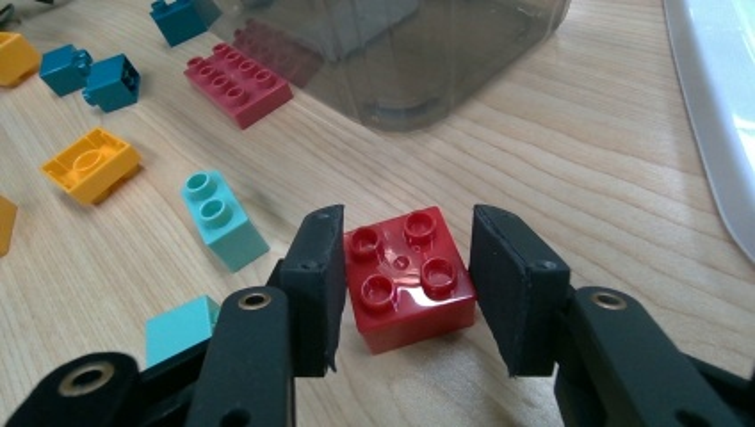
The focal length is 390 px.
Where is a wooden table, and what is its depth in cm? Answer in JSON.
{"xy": [577, 152], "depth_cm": 14.3}
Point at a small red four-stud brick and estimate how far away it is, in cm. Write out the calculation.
Pixel: (410, 267)
Edge pixels: (351, 296), (462, 263)
Size in pixels = √((462 - 351)² + (296 - 263)²) = 116 px
Real size ≈ 2.8 cm
Distance = focal length × real size / size in pixels = 390 × 2.8 / 116 = 9.4 cm
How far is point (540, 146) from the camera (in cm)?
14.8
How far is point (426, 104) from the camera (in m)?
0.151
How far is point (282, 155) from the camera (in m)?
0.170
